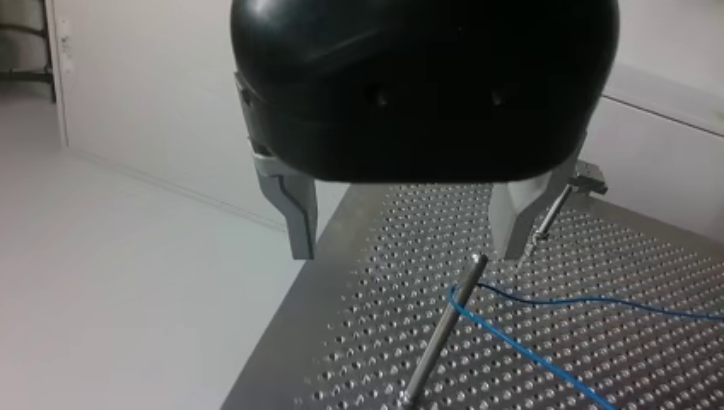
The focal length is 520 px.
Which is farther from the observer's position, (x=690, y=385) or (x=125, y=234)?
(x=125, y=234)

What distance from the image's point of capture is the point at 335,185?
4.759 feet

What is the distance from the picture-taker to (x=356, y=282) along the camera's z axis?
51.5 centimetres

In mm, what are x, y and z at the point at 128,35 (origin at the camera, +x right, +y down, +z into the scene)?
(-621, -484, 1354)

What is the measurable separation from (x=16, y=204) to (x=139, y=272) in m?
0.412

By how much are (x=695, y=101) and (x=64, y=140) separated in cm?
175.7

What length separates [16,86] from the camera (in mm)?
1836

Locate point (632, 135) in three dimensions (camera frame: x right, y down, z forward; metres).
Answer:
(0.598, -0.193, 1.177)

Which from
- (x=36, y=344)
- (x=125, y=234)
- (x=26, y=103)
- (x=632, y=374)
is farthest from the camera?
(x=26, y=103)

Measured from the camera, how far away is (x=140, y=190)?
1569mm

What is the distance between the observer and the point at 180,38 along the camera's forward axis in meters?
1.320

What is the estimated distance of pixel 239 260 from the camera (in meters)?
1.450

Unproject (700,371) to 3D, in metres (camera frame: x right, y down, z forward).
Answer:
(0.347, 0.157, 0.542)

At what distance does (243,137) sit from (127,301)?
0.520 metres

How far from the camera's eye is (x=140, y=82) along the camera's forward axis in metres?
1.423

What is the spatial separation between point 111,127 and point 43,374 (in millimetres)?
766

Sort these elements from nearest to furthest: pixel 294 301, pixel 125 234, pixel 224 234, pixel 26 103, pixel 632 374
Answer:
pixel 294 301 < pixel 632 374 < pixel 125 234 < pixel 224 234 < pixel 26 103

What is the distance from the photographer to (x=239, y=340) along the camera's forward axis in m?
1.236

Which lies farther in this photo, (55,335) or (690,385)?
(55,335)

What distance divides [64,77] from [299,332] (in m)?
1.403

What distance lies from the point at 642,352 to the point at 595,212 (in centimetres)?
26.9

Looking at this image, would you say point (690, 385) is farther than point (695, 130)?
No

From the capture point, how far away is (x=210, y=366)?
1163 mm
